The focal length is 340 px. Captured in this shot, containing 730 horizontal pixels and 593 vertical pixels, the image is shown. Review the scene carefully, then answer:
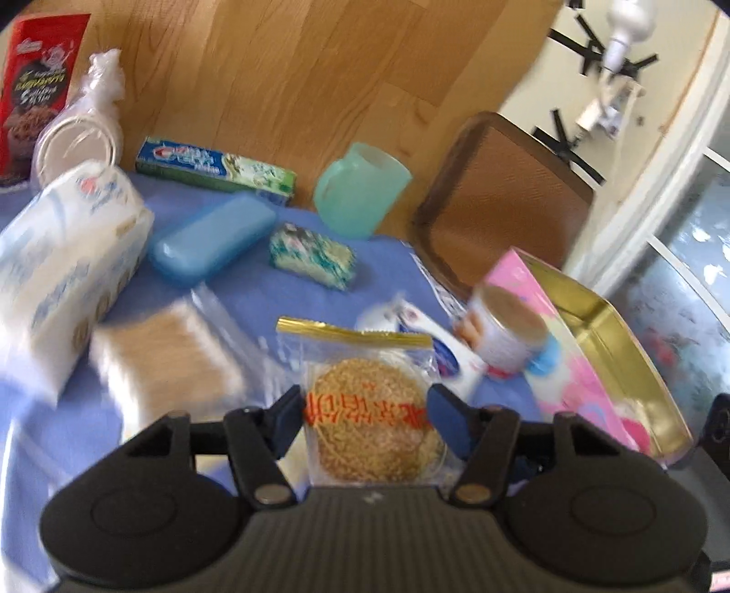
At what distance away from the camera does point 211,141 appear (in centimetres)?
36.3

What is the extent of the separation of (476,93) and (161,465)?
0.513 meters

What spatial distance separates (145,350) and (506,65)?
1.717ft

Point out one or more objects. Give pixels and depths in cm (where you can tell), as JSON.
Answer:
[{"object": "toothpaste box", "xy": [214, 168], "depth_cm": 33.0}, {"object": "green patterned pack", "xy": [313, 255], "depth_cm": 28.1}, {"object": "blue case", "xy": [211, 237], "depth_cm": 22.5}, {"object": "clear bag", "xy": [369, 438]}, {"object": "can", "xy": [507, 332], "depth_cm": 27.2}, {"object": "teal mug", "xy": [360, 189], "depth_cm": 36.0}]

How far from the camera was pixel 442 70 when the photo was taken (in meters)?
0.360

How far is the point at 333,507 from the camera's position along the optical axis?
54mm

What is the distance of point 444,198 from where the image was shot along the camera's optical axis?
469 millimetres

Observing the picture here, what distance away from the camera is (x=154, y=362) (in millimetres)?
140

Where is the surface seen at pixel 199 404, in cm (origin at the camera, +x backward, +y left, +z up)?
(-14.4, 8.4, -4.4)

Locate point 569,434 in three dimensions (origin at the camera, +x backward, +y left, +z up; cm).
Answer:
(-7.5, -5.2, -3.2)

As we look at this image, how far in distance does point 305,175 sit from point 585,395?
419 millimetres

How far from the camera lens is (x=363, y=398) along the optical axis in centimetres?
13.1

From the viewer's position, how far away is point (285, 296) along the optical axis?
259 mm

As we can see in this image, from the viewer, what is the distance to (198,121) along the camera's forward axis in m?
0.340

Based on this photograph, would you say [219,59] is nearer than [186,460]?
No

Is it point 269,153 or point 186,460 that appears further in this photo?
point 269,153

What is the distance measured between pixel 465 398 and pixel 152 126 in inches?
18.64

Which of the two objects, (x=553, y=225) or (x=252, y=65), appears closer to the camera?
(x=252, y=65)
